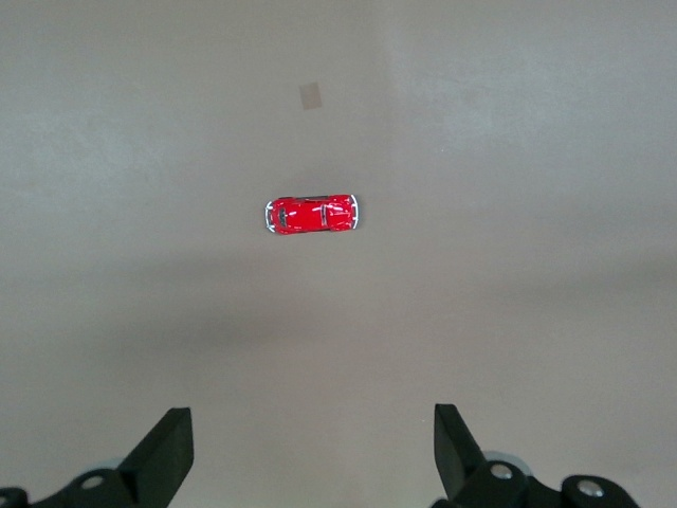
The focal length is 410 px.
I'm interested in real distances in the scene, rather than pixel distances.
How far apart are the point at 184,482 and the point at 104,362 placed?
0.708ft

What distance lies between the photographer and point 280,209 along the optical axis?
20.33 inches

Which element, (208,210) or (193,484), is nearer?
(208,210)

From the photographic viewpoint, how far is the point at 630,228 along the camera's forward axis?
533mm

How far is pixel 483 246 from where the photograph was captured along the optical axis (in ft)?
1.772

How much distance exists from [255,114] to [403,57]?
0.636 ft

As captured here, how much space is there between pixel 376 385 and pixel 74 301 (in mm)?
432

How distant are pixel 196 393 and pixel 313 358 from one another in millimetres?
177

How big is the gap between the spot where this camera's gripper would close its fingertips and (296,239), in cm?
38.9

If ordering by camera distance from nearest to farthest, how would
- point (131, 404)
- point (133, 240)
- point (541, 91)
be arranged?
point (541, 91) → point (133, 240) → point (131, 404)

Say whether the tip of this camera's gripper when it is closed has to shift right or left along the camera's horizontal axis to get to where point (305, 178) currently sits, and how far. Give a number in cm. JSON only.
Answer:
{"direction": "left", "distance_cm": 3.6}

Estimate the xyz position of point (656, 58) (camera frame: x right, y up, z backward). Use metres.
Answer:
(0.380, 0.242, -0.493)

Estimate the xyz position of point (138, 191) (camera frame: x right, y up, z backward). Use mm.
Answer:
(-263, 87, -527)

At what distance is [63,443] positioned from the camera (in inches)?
23.47

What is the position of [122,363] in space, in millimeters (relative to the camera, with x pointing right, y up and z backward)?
(-309, -148, -573)

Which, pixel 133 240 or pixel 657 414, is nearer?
pixel 133 240

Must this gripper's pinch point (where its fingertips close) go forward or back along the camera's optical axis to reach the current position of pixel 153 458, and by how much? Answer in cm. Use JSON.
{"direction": "back", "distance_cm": 4.5}

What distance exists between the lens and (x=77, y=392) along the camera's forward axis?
0.581 m

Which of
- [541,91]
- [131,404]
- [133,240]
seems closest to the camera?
[541,91]

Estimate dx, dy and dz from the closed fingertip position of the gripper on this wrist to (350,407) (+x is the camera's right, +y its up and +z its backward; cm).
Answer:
(2.3, -15.2, -42.4)

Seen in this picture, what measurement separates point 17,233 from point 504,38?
2.187 feet

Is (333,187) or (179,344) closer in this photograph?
(333,187)

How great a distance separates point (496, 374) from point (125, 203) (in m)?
0.554

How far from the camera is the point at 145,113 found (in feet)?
1.666

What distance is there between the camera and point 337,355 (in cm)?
57.2

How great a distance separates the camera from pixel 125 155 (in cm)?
51.8

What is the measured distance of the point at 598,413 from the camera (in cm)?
58.7
